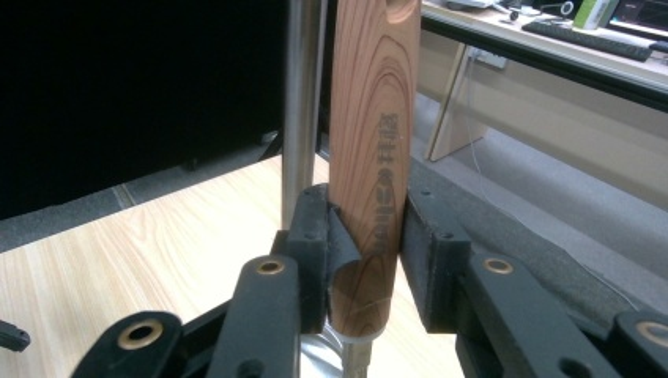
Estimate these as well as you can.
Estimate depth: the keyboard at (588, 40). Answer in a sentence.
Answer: Relative to the camera, the keyboard at (588, 40) sits at a depth of 1176 millimeters.
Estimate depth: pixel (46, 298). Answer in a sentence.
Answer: Relative to the camera, pixel (46, 298) sits at a depth of 404 millimeters.
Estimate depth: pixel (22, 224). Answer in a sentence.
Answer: Relative to the camera, pixel (22, 224) sits at a depth of 1154 millimeters.
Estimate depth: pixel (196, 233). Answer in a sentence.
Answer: Relative to the camera, pixel (196, 233) sits at a depth of 502 millimeters.
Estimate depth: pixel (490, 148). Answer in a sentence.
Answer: Relative to the camera, pixel (490, 148) sits at a depth of 1852 millimeters.
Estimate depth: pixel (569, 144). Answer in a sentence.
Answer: Relative to the camera, pixel (569, 144) sits at a depth of 1245 millimeters.
